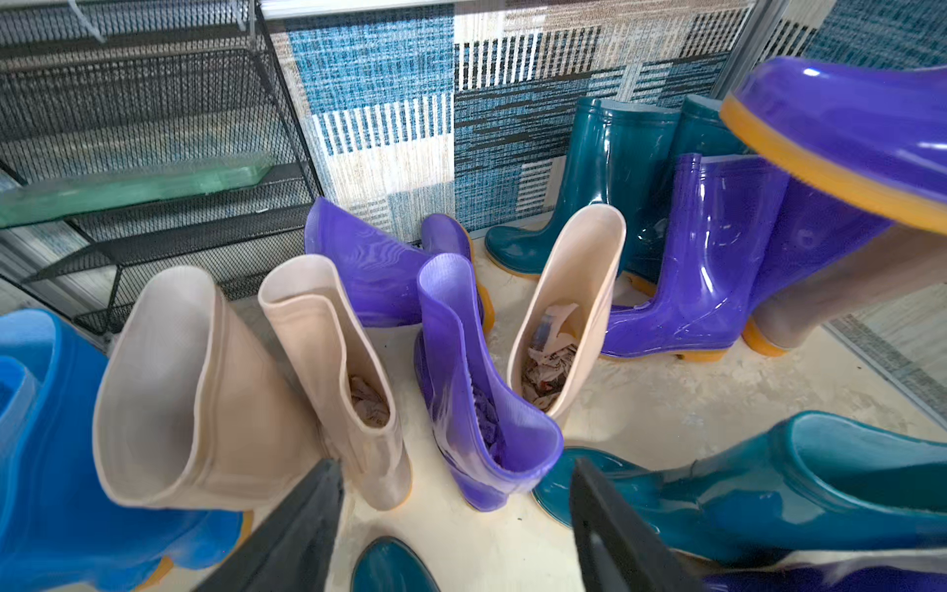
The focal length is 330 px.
Query: How much should the claw move across and up or down to aim at the short teal boot at [725, 504], in centimeters? Answer in JSON. Positive means right and up.
Result: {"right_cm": 19.7, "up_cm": -15.5}
Query: If we only count the gripper's forward direction, how far is the beige boot at [304, 301] from the fingertips, in centimeters? Answer in JSON.
Result: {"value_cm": 15.1}
Query: can u tell if the beige boot at [304, 301] is left or right of gripper
Answer in JSON.
Result: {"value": "left"}
Query: What is the depth gap between the gripper fingertips and the short teal boot at [725, 504], along the approach direction only, in centimeters? Answer in JSON.
Result: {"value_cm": 8.7}
